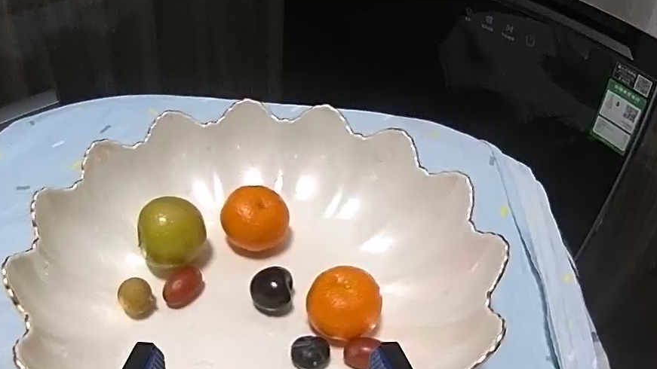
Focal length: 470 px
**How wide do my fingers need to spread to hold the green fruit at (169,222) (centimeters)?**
4.3cm or so.

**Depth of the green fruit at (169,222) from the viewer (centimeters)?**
Somewhere near 28.6cm.

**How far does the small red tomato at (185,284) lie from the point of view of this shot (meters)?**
Looks like 0.284m.

